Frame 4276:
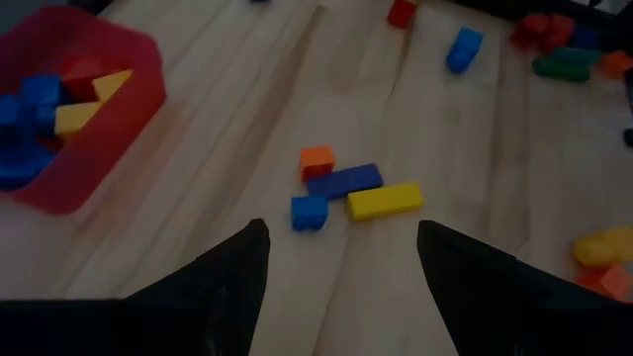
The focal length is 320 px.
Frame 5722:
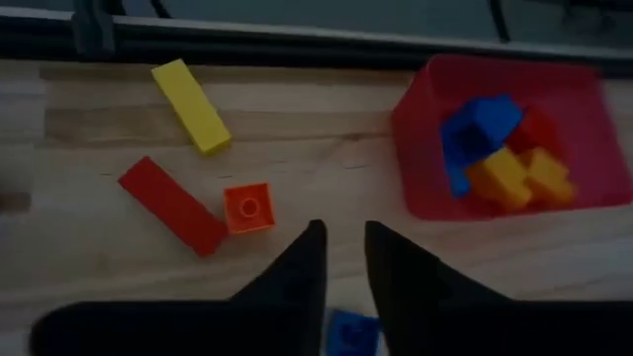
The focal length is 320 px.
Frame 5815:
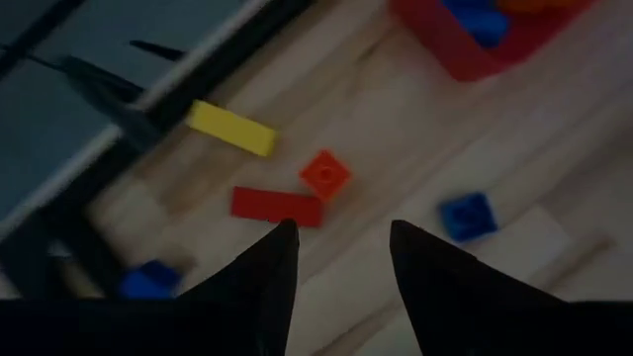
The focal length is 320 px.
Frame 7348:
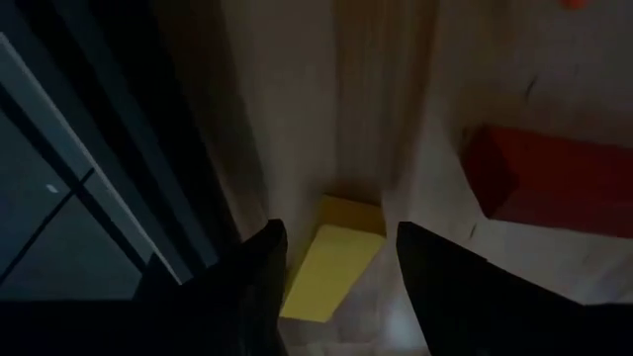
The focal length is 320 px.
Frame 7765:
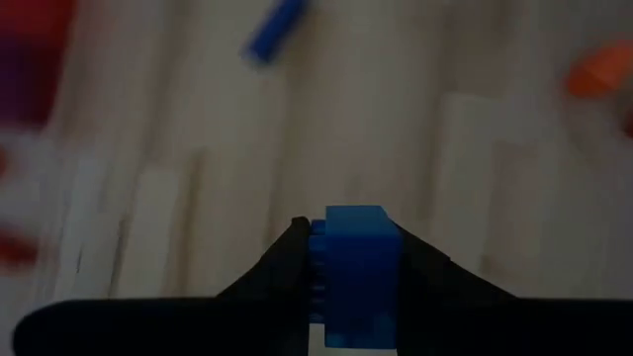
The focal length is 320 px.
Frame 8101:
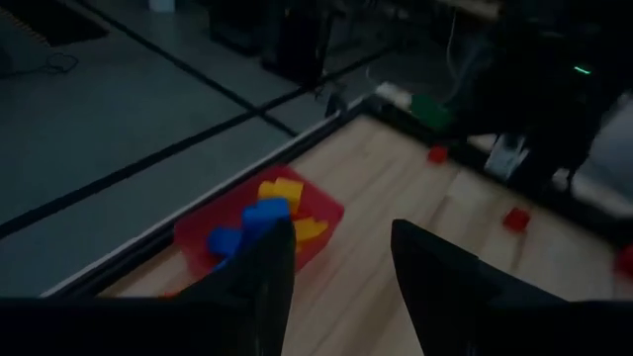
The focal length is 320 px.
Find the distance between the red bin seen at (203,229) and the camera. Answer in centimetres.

approximately 39.7 centimetres

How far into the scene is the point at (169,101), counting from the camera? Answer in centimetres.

approximately 216.2 centimetres

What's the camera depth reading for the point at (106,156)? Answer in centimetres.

approximately 169.5 centimetres

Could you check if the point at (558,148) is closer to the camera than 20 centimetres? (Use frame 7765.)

no

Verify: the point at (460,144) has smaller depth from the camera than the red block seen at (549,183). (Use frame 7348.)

no

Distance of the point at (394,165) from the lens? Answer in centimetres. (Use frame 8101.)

approximately 62.3 centimetres

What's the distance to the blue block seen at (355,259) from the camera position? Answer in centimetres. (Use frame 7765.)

approximately 7.9 centimetres

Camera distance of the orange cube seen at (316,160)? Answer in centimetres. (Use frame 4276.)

approximately 31.0 centimetres

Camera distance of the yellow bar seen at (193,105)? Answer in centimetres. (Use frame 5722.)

approximately 23.2 centimetres

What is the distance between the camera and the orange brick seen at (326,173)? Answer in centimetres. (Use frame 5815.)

approximately 25.4 centimetres

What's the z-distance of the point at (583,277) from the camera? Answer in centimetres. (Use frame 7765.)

approximately 25.5 centimetres

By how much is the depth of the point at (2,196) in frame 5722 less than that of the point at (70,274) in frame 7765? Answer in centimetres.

11.4 centimetres

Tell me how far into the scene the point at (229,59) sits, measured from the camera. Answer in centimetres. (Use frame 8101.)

approximately 275.2 centimetres

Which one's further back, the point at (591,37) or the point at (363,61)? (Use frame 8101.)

the point at (363,61)

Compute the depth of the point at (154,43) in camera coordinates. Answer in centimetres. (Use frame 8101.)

approximately 274.4 centimetres

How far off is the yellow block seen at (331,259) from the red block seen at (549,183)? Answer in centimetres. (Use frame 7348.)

approximately 7.0 centimetres

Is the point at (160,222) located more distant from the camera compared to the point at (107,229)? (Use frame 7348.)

no

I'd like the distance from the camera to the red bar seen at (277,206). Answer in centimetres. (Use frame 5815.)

approximately 26.1 centimetres

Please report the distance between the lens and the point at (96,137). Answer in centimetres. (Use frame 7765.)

approximately 31.8 centimetres

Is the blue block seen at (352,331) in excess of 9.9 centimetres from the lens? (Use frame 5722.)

yes

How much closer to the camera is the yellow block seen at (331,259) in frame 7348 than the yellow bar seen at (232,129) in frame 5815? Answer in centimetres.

15.0 centimetres

